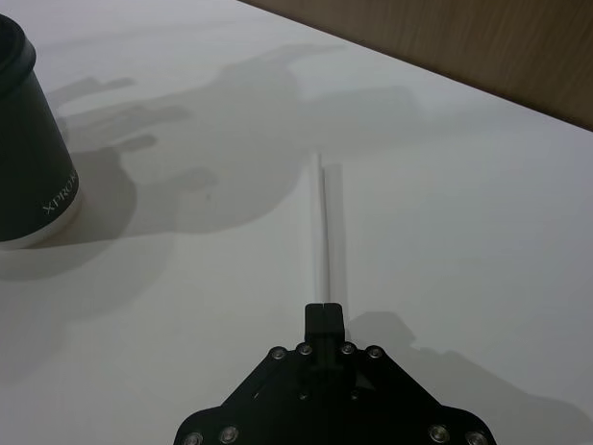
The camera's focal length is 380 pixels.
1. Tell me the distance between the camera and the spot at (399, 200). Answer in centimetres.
24.0 cm
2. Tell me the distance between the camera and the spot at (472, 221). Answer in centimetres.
23.1 cm
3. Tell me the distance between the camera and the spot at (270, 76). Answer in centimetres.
32.3 cm
